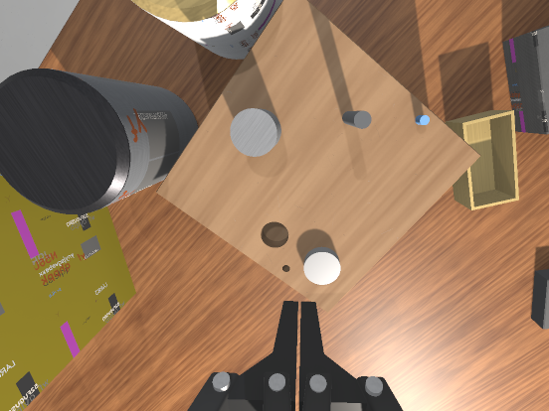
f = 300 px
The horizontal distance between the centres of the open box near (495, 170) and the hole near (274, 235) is 0.164m.
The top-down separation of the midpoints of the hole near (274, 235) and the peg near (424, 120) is 0.114m.
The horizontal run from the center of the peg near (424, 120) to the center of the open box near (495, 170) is 0.079m.
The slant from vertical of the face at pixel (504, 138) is 0°.
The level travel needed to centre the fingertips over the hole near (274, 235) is 0.021m.
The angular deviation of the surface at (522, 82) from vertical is 0°.
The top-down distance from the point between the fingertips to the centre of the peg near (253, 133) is 0.065m.
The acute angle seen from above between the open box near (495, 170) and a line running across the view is 74°.
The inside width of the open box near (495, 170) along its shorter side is 0.031m.
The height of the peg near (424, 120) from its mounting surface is 0.008m.
